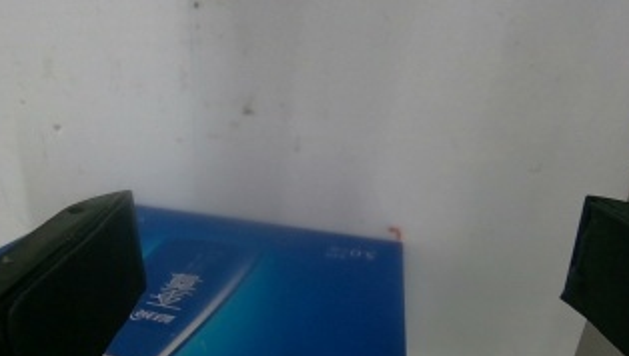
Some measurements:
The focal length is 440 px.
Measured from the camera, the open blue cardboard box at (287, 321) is 21.7 cm away.
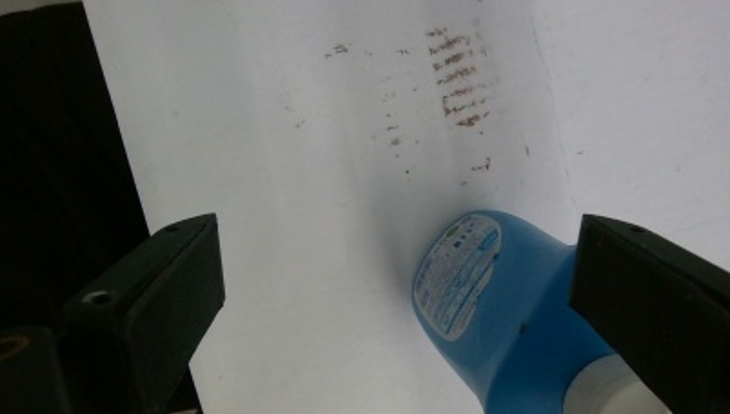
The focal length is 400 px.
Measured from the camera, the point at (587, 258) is 9.2 cm away.
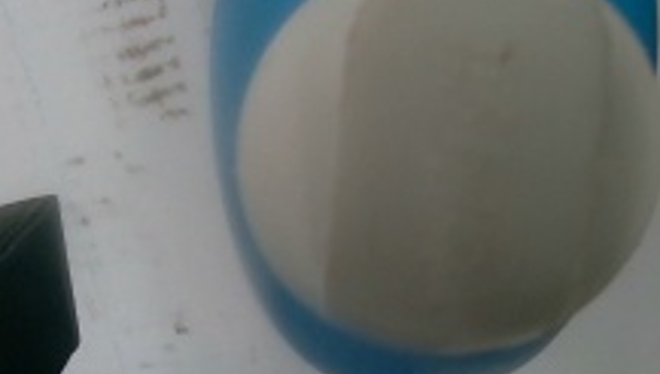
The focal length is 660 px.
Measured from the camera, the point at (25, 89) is 32.2 cm away.
